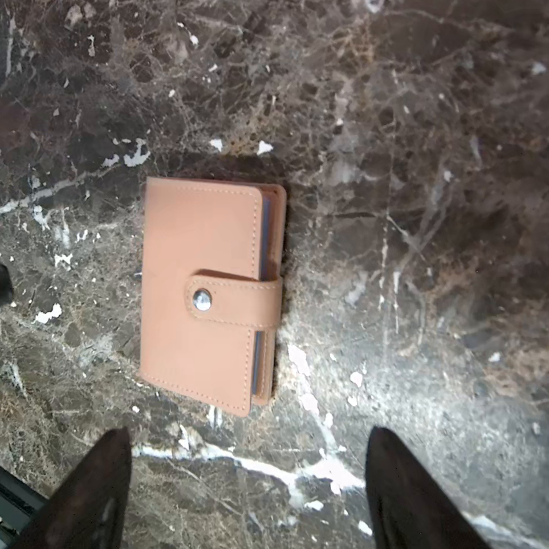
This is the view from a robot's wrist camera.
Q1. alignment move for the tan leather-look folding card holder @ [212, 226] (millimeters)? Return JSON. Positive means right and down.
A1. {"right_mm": -16, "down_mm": -6}

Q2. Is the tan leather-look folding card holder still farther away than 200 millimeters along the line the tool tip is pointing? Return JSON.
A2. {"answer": false}

